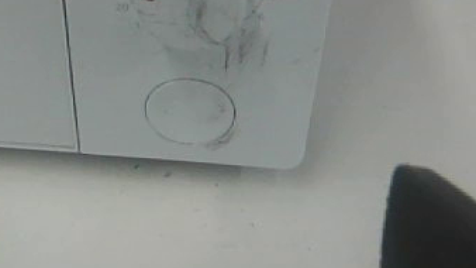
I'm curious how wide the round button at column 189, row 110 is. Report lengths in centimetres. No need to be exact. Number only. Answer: 4
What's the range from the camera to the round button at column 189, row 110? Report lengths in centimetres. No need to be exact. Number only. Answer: 28
